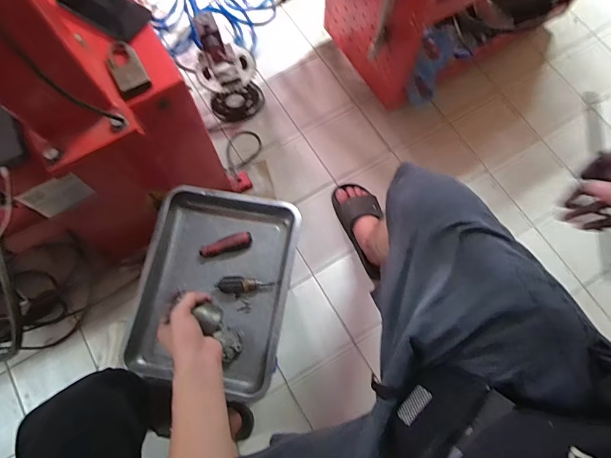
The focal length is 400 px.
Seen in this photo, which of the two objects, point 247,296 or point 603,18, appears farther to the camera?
point 603,18

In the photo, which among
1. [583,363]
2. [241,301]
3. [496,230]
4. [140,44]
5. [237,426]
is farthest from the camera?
[237,426]

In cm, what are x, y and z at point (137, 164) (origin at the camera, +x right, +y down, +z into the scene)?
(-44.4, -17.1, 103.2)

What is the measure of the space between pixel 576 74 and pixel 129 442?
1488mm

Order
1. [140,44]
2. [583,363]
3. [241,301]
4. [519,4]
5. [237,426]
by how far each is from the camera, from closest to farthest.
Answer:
[583,363]
[140,44]
[241,301]
[237,426]
[519,4]

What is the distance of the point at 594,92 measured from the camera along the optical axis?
3.950 ft

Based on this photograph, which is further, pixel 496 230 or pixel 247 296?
pixel 247 296

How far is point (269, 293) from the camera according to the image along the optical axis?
2.642 ft

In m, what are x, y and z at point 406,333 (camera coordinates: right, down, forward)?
(0.137, 0.142, 0.545)

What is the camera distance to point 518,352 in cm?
49.4

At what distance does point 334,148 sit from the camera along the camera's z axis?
1.180 metres

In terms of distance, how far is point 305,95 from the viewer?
1.224 meters

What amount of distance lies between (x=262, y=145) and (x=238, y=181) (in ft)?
0.471

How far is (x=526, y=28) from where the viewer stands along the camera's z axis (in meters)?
1.210

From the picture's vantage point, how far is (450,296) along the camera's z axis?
0.533 m

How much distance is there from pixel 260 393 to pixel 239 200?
1.243 feet

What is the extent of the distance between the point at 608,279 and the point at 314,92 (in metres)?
0.956

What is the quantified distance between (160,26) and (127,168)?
0.525 metres

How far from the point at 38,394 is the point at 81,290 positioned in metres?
0.261

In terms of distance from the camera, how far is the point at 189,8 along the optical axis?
3.635 ft

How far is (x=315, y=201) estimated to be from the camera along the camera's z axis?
43.35 inches

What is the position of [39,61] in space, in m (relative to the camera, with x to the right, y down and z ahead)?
(-0.309, -0.194, 0.450)
